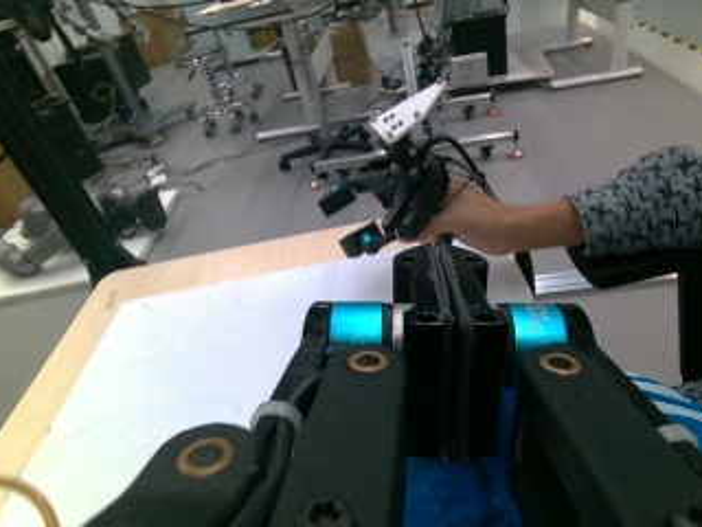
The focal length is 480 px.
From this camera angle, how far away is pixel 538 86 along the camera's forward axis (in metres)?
2.604

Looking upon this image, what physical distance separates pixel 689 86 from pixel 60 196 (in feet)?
8.715

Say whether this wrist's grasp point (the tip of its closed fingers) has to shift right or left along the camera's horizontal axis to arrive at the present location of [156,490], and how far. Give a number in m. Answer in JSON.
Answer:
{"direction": "left", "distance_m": 0.040}

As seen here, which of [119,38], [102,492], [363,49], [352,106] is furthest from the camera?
[119,38]

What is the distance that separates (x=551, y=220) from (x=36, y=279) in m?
2.168

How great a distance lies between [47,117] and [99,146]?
472 mm

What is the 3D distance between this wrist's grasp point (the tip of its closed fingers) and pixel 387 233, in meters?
0.331

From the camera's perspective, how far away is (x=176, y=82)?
4254mm

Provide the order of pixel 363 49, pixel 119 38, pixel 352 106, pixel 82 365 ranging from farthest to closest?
pixel 119 38
pixel 363 49
pixel 352 106
pixel 82 365

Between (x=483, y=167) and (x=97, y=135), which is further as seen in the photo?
(x=97, y=135)

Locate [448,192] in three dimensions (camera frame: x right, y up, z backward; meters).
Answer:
(0.097, 0.070, -0.464)

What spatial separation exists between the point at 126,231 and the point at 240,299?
1811 mm

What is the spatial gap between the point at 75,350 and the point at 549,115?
226.5 cm

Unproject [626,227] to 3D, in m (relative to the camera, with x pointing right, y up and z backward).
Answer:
(0.271, 0.036, -0.445)

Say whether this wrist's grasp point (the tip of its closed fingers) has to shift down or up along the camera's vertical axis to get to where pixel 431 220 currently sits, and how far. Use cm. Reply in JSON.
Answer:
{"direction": "up", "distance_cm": 4.9}

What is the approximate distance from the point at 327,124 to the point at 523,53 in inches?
55.60

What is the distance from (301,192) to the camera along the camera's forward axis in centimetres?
219.7

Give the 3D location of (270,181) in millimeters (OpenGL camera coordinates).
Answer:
(-386, 404, -2375)

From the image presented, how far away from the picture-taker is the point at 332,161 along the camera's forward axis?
216.1 cm

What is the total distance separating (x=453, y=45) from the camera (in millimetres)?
2606

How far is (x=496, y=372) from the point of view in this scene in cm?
8.0

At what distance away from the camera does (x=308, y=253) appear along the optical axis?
670 mm

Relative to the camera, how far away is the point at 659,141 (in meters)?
1.840

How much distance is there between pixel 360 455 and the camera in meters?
0.054

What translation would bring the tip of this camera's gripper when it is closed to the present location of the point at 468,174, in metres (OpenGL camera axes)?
(0.102, 0.099, -0.369)

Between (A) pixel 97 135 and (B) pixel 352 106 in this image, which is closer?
(B) pixel 352 106

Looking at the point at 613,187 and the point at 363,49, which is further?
the point at 363,49
